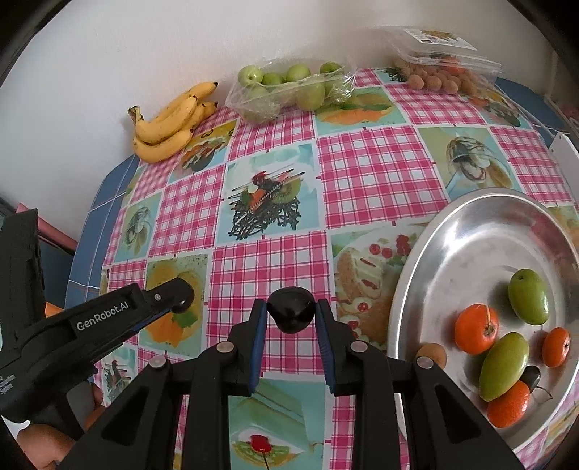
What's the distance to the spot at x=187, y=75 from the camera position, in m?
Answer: 0.298 m
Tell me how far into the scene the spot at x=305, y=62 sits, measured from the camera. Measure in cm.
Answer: 27.2 cm
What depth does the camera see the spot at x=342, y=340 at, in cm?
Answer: 8.5 cm
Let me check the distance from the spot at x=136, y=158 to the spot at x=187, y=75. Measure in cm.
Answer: 26.1 cm
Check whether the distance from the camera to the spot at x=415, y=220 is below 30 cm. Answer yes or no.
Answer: yes
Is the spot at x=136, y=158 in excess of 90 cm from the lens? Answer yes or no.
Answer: no
